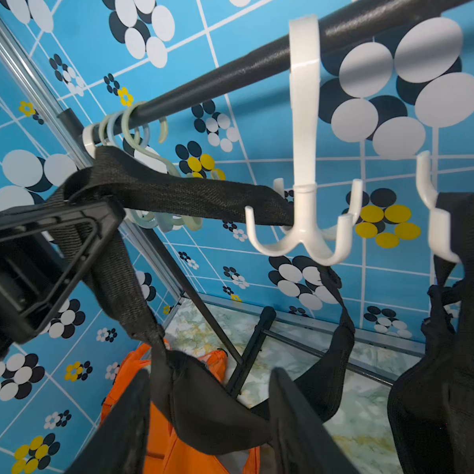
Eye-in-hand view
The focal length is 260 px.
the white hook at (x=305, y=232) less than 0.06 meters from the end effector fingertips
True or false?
false
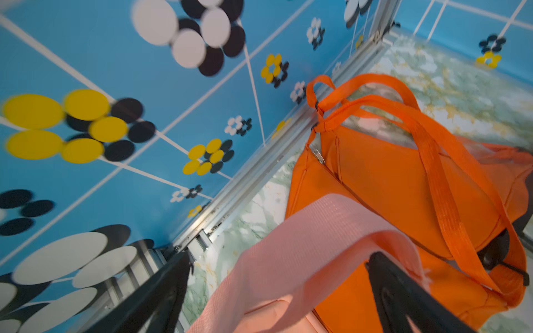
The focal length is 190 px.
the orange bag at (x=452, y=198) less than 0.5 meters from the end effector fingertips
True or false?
true
